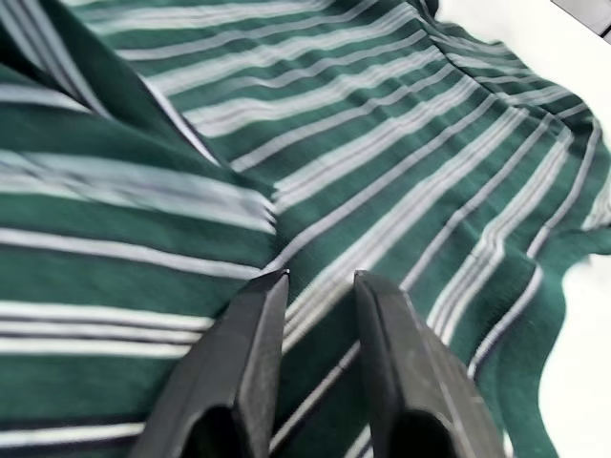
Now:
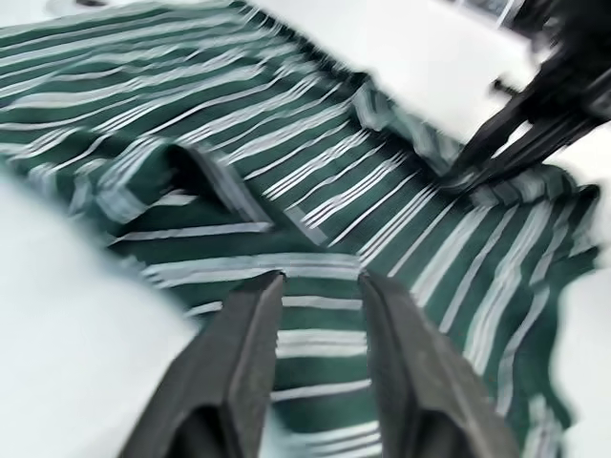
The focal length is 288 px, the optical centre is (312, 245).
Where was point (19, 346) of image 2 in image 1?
out of view
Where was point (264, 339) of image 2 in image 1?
on the gripper
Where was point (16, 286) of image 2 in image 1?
out of view
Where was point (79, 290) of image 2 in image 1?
out of view
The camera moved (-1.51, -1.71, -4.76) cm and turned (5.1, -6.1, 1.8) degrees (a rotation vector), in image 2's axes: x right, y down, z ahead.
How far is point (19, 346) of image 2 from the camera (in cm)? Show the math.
In image 1: out of view, so can't triangulate
Depth ≈ 11.0 cm
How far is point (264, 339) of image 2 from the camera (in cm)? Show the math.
In image 1: it moves with the camera, so can't triangulate
Depth ≈ 6.8 cm
